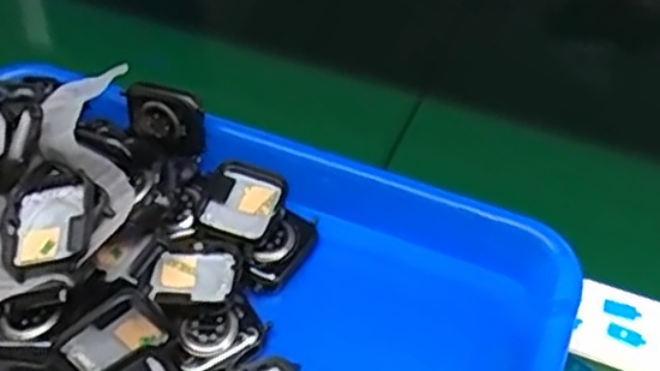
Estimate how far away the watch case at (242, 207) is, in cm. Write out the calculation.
Edge pixels: (205, 188), (283, 210)
Actual size: about 3.9 cm
Size in pixels = sqrt((283 - 205)^2 + (210 - 188)^2) = 81 px
Focal length: about 780 px
Distance from the camera = focal length * actual size / size in pixels = 780 * 3.9 / 81 = 37.6 cm
